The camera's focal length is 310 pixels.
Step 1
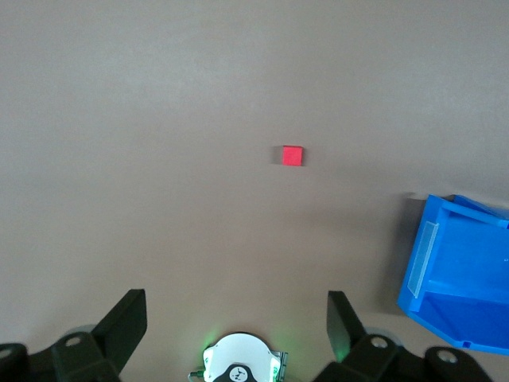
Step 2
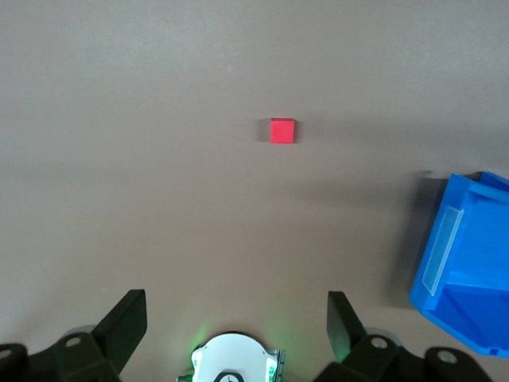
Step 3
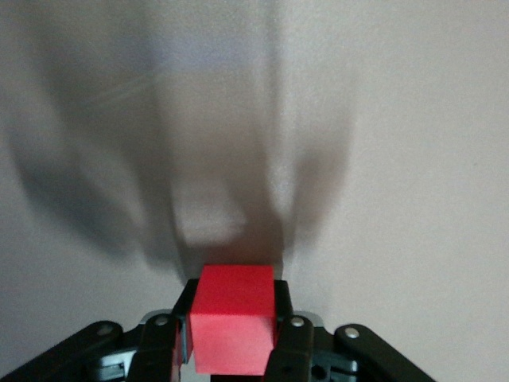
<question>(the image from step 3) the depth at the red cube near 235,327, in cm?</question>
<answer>13</answer>
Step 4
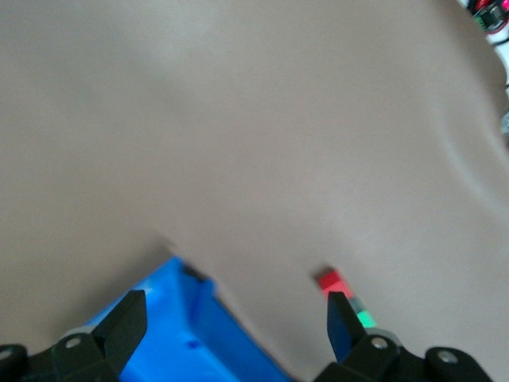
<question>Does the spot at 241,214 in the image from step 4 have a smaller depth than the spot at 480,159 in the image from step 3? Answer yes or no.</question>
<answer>No.</answer>
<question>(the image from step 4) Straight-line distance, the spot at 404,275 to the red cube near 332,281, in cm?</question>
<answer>12</answer>
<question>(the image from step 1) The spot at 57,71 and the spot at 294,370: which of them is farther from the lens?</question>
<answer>spot at 294,370</answer>
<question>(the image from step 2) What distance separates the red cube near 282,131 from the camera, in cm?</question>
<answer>48</answer>
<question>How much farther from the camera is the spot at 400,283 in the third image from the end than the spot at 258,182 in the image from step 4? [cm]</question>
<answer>11</answer>
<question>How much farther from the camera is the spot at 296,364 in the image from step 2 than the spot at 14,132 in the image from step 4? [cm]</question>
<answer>21</answer>
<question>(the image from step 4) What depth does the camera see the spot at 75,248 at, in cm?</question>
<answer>49</answer>
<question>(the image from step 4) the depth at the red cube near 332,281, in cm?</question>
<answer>49</answer>
